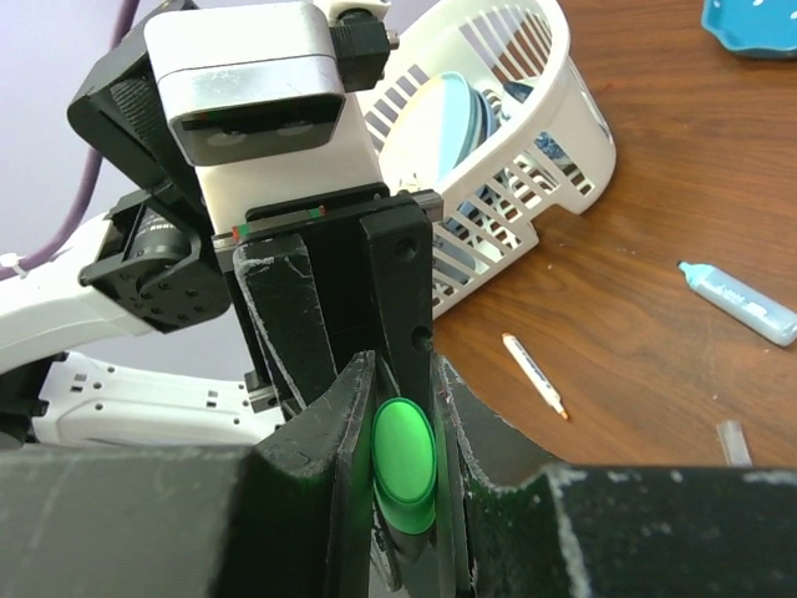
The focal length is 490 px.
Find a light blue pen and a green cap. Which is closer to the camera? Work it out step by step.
Light blue pen: at (770, 318), depth ≈ 33.6 cm
Green cap: at (402, 442), depth ≈ 11.4 cm
Comparison: 11.4 < 33.6
Closer: green cap
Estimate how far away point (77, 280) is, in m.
0.262
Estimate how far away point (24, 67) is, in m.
0.507
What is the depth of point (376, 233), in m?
0.152
